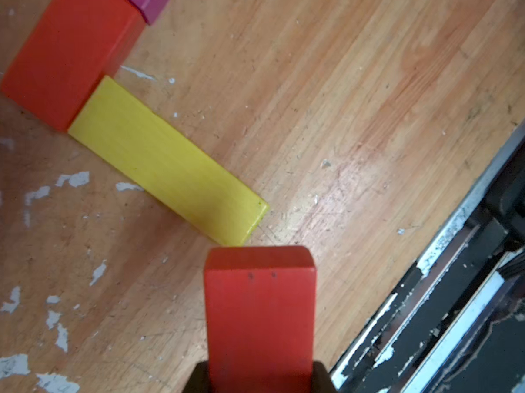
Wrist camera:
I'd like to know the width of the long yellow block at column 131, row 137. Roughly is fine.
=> Around 3 centimeters.
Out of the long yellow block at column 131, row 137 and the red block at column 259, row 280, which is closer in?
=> The red block.
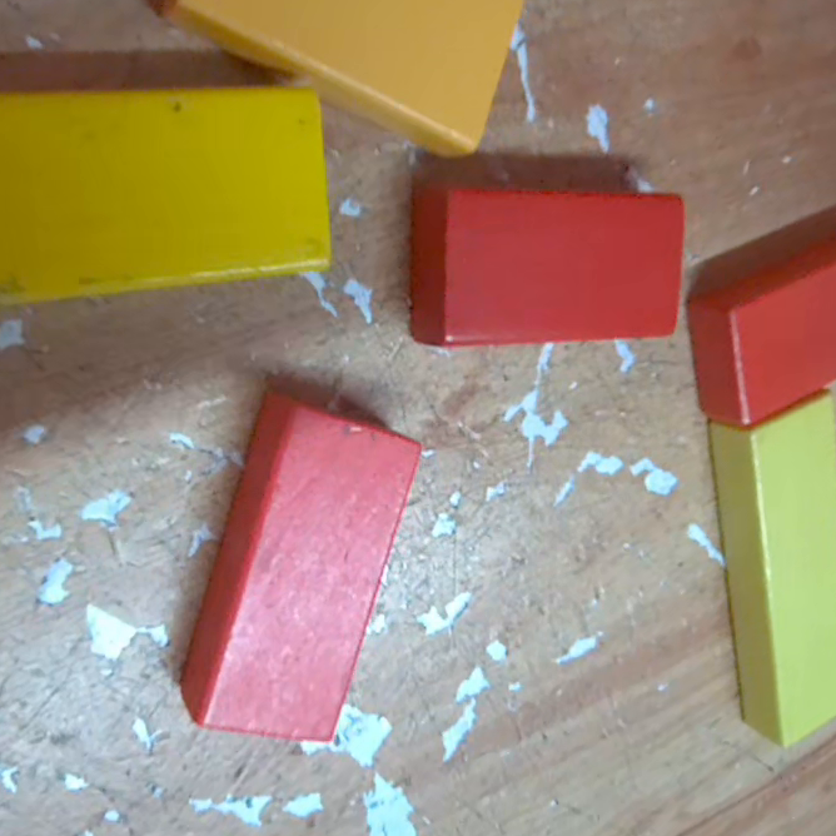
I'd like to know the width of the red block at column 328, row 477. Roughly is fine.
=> Around 3 centimeters.
